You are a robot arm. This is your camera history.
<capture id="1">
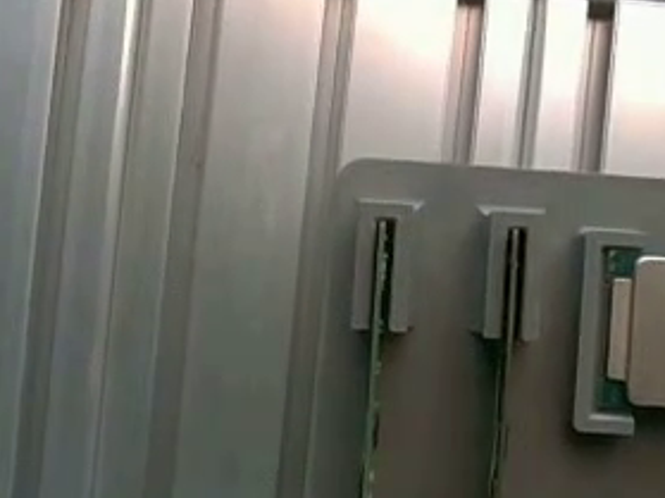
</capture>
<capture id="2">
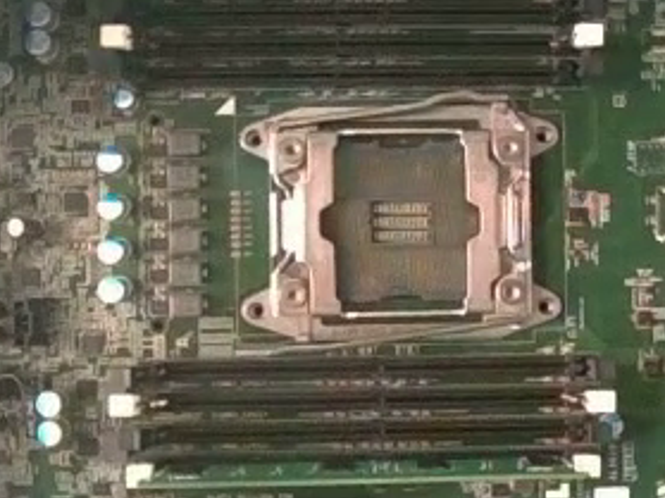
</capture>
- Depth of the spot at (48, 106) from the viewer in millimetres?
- 320 millimeters
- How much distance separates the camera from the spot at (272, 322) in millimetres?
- 311 millimeters
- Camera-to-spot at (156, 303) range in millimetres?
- 314 millimeters
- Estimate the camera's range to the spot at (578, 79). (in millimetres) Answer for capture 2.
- 303 millimeters
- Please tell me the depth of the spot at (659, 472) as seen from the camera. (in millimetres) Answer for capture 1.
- 267 millimeters
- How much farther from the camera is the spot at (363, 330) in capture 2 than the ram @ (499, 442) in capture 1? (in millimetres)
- 46 millimeters
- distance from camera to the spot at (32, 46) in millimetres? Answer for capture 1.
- 294 millimeters
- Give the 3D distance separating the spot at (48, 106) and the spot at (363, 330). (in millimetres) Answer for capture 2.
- 127 millimeters
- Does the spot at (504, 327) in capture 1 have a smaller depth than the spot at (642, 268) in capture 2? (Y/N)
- Y
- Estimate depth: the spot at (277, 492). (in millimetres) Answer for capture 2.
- 312 millimeters
